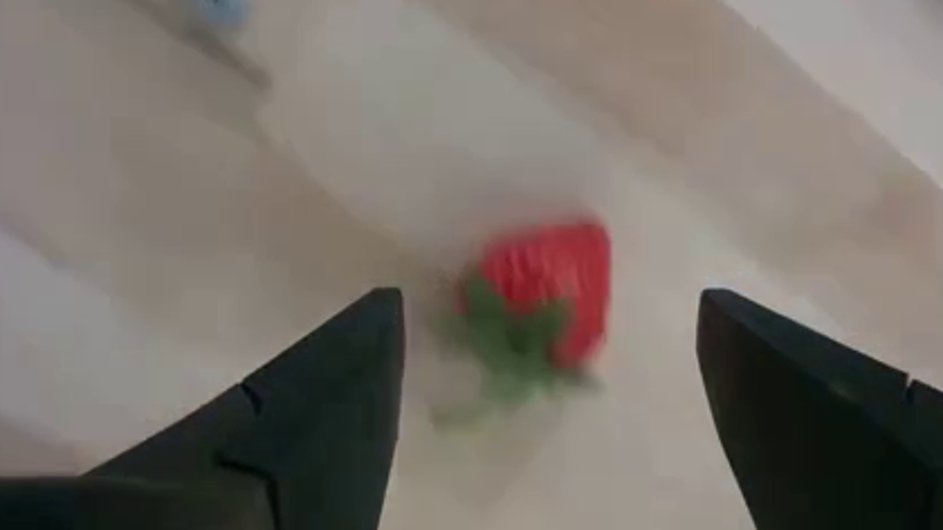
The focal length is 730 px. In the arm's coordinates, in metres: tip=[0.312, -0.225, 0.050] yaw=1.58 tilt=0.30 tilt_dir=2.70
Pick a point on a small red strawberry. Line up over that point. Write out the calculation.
Small red strawberry: pixel (542, 297)
Where the gripper would land: (513, 256)
Error right in the picture ≈ 0.007 m
Error up in the picture ≈ -0.009 m
Picture right, in the arm's axes = (cos(yaw), sin(yaw)) = (cos(1.58), sin(1.58)) = (-0.009, 1.000)
Picture up, in the arm's axes = (-sin(yaw), cos(yaw)) = (-1.000, -0.009)
Move = error right × picture right + error up × picture up = 0.007 × (-0.009, 1.000) + (-0.009) × (-1.000, -0.009) = (0.009, 0.007) m
Target = tip + move = (0.312, -0.225) + (0.009, 0.007) = (0.321, -0.218) m
Distance to move = √(0.009² + 0.007²) = 0.011 m
Lined up already (within 0.02 m)? 0.011 < 0.02, so yes
